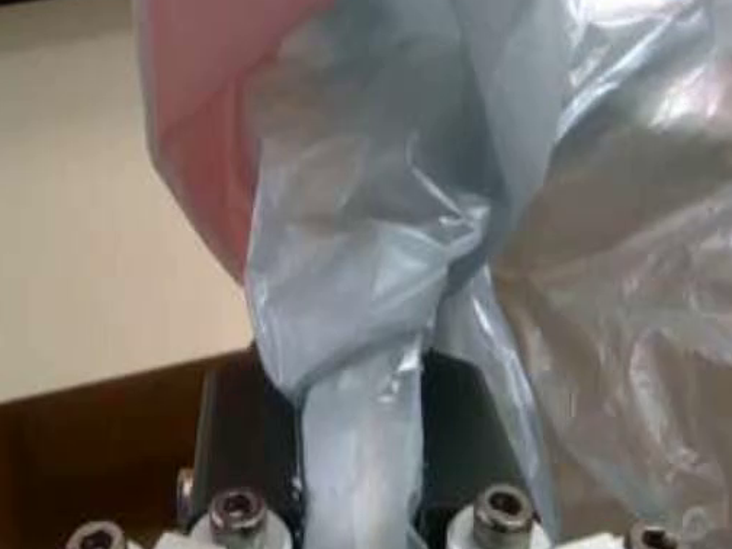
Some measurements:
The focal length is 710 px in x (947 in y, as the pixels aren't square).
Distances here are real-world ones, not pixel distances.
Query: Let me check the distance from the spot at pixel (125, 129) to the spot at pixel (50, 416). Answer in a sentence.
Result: The distance from the spot at pixel (125, 129) to the spot at pixel (50, 416) is 41.5 cm.
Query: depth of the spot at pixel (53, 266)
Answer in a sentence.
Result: From the viewpoint of this photo, the spot at pixel (53, 266) is 33.4 cm away.
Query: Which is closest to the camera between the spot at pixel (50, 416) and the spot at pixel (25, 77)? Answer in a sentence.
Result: Between the spot at pixel (50, 416) and the spot at pixel (25, 77), the one more in the foreground is the spot at pixel (25, 77).
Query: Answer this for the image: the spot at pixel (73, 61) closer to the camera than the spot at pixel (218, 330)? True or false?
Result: true
